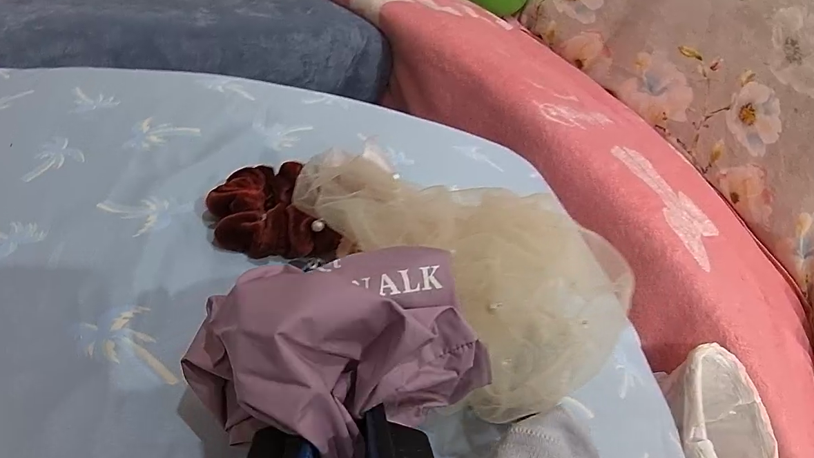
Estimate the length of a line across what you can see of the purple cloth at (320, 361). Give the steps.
Real size ≈ 7.6 cm
Edges: (227, 431), (449, 266)
Size in pixels = √((449 - 227)² + (431 - 266)²) = 277 px
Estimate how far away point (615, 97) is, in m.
0.90
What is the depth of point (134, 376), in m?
0.17
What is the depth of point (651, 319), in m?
0.42
